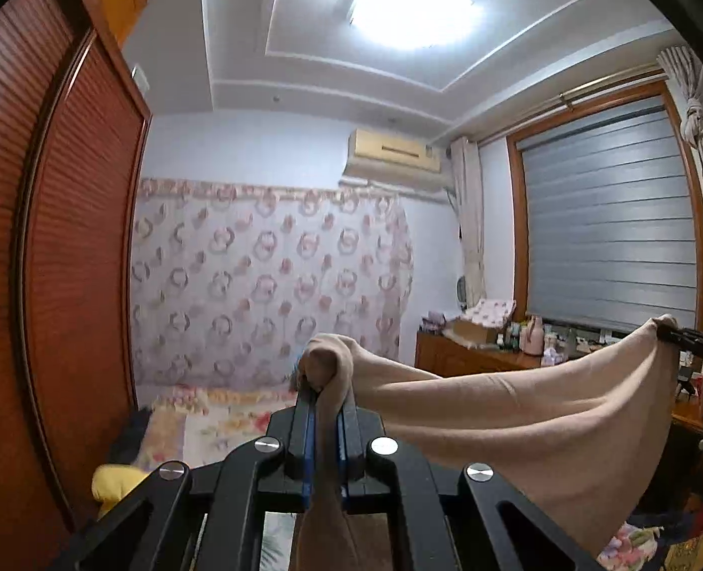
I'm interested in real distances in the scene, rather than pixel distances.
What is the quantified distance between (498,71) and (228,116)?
77.09 inches

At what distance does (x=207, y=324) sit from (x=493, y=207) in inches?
91.35

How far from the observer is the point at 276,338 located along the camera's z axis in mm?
2162

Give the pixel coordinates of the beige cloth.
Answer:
(510, 424)

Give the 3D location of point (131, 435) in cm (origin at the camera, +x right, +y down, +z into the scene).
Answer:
(-77.3, 52.0, 80.0)

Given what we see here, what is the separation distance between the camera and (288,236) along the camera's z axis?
217.9 cm

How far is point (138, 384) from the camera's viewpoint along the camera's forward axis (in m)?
1.788

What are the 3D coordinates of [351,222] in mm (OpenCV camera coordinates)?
(2, -478, 2319)

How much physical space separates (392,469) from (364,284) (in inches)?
90.03

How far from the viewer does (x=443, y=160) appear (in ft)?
8.148

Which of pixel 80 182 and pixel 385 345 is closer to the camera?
pixel 80 182

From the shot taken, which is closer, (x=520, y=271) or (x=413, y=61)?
(x=413, y=61)

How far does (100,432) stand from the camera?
676 millimetres

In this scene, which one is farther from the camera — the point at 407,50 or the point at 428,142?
the point at 428,142

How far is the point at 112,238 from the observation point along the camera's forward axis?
2.874 ft

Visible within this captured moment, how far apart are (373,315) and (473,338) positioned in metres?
0.776

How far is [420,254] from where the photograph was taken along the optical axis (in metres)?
2.516

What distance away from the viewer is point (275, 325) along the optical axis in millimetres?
2159
